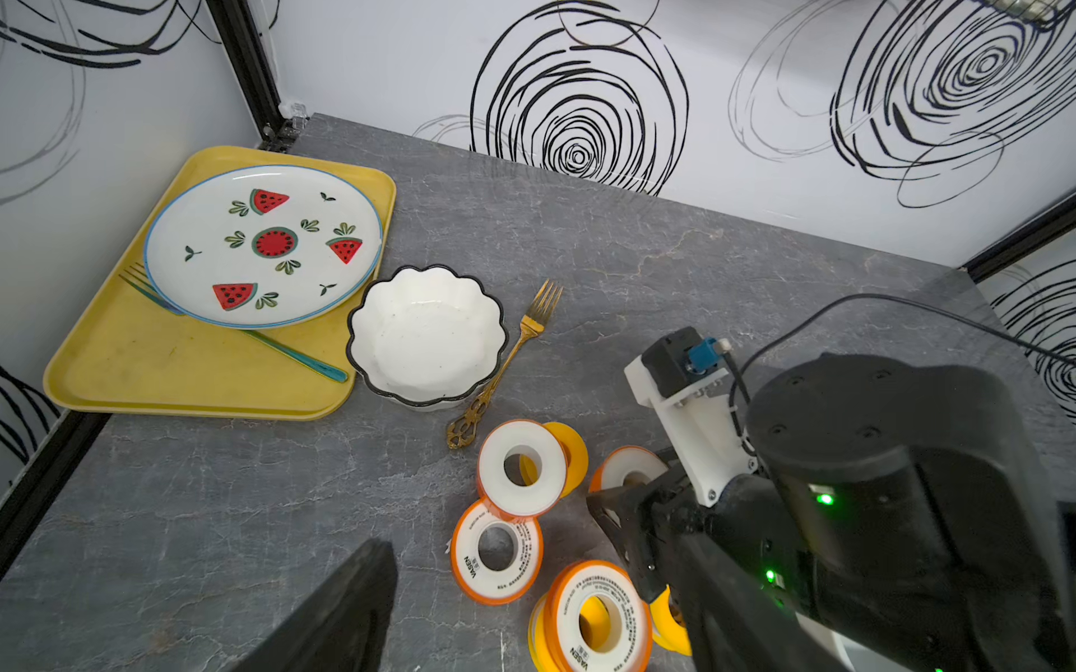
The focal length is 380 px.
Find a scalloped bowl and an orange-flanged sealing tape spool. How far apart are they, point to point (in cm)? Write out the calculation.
Scalloped bowl: pixel (427, 341), depth ≈ 37.3 cm
Orange-flanged sealing tape spool: pixel (491, 586), depth ≈ 27.2 cm
Difference in the image plane ≈ 18.1 cm
Depth difference = 37.3 - 27.2 = 10.1 cm
Total distance = sqrt(difference in the image plane^2 + depth difference^2) = sqrt(18.1^2 + 10.1^2) = 20.7 cm
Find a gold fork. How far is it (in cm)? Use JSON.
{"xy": [461, 430], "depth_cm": 34.4}
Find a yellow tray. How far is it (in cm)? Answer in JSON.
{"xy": [140, 360], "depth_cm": 31.7}
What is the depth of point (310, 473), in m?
0.30
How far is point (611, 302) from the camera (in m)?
0.46
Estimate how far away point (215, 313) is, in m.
0.34
